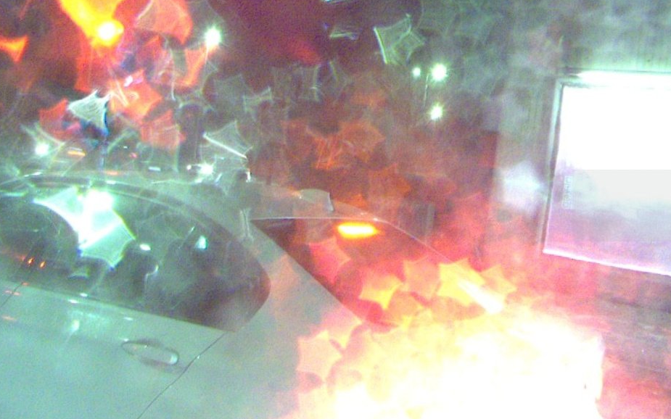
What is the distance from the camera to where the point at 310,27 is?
2857 centimetres

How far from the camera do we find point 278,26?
28.4 metres

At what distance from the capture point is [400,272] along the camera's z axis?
9.65 ft

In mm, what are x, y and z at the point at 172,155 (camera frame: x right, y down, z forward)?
(-14821, -4718, 65034)

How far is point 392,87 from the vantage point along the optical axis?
35313 mm

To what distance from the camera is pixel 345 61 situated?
28965 mm

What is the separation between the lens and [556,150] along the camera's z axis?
1072 centimetres

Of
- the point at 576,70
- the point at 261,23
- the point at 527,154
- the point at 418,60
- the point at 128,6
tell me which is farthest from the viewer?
the point at 128,6

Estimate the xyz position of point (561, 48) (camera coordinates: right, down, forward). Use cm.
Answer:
(345, -237, 1085)

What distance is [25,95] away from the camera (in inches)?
2013

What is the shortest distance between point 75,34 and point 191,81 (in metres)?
12.6

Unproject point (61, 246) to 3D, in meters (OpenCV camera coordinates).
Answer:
(-1.49, 0.19, 3.90)

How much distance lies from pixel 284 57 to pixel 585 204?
20810 millimetres

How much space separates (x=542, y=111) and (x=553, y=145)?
0.60m

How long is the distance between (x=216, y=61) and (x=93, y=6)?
50.0ft

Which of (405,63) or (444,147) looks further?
(405,63)

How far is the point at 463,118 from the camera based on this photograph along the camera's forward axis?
59.9ft

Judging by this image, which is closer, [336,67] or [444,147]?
[444,147]

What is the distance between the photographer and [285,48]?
2835 cm

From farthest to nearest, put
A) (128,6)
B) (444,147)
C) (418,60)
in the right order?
(128,6), (418,60), (444,147)

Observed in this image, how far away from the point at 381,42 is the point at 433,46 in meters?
3.31

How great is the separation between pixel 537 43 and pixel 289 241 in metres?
9.33

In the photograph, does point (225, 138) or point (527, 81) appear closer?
point (527, 81)
